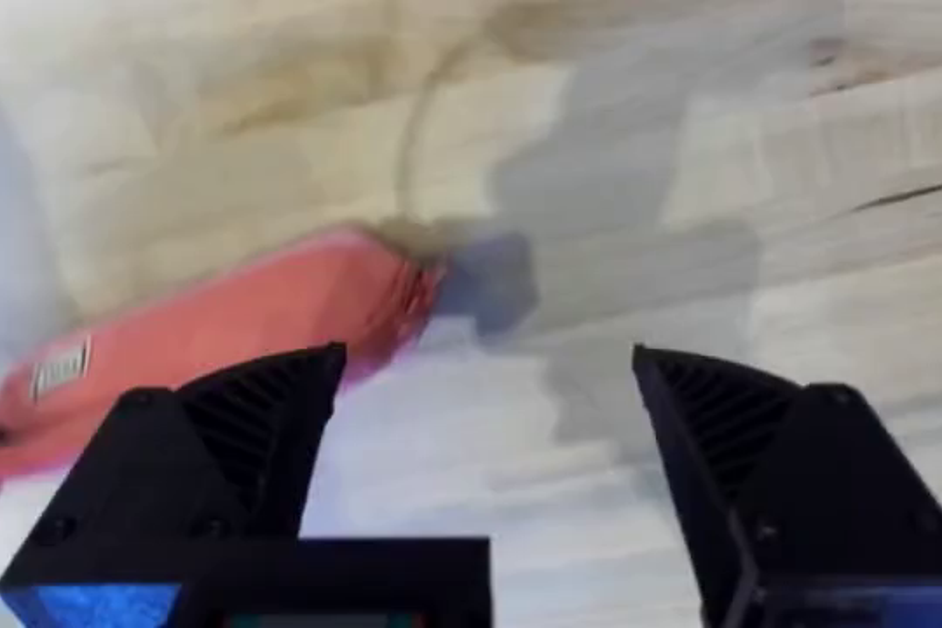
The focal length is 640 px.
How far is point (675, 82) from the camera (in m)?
0.313
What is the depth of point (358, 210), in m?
0.334
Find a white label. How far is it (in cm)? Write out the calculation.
Pixel: (61, 367)
Edge pixels: (31, 382), (88, 355)
Size in the image = sqrt((88 - 31)^2 + (382 - 355)^2) = 63 px
Actual size: about 3.1 cm
Depth = focal length * actual size / size in the image = 640 * 3.1 / 63 = 31.5 cm
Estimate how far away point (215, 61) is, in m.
0.319
